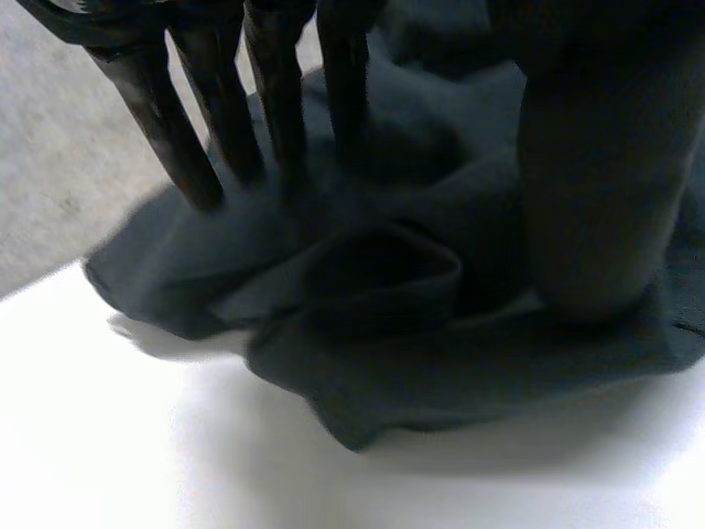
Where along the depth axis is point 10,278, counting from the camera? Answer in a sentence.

Point 10,278 sits about 22.5 inches away.

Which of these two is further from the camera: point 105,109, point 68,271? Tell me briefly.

point 105,109

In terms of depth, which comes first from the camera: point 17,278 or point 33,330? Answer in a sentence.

The nearer one is point 33,330.

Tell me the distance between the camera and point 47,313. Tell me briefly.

15.4 inches.

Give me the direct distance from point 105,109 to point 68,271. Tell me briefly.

Best guess: 10.3 inches.

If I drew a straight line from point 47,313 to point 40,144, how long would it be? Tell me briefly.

About 13.0 inches, straight-line.

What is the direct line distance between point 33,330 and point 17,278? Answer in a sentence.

I'd say 11.4 inches.

